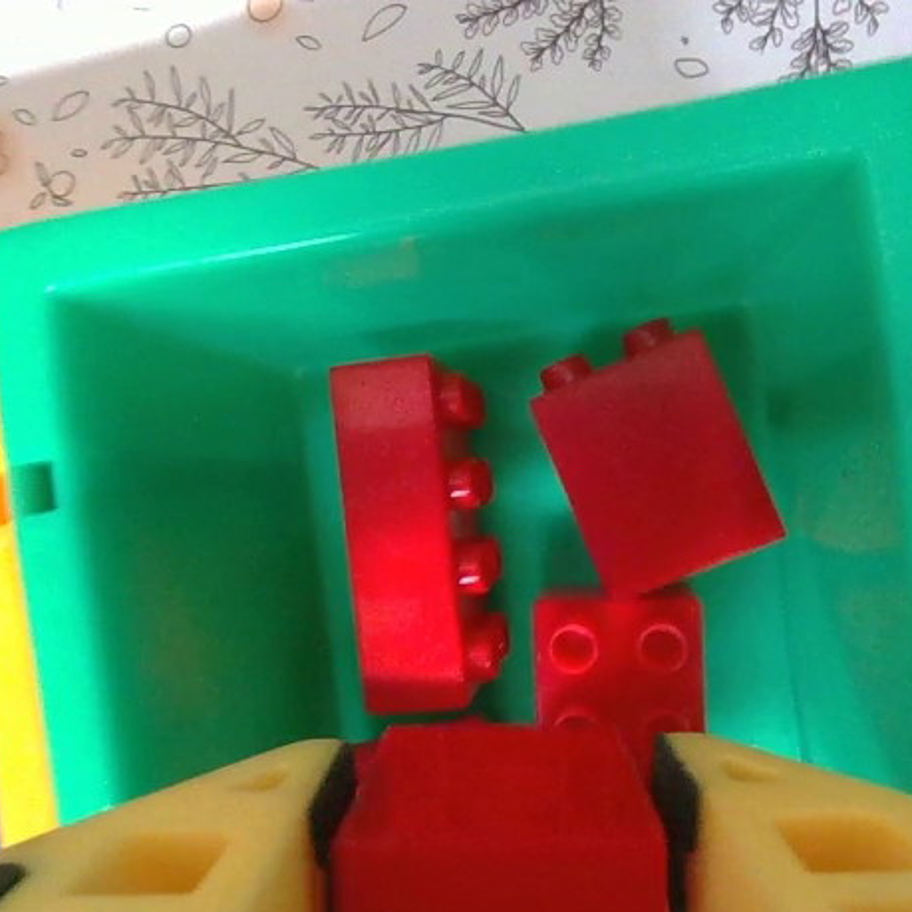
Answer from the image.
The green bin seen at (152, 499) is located 6.6 centimeters from the end effector's fingertips.
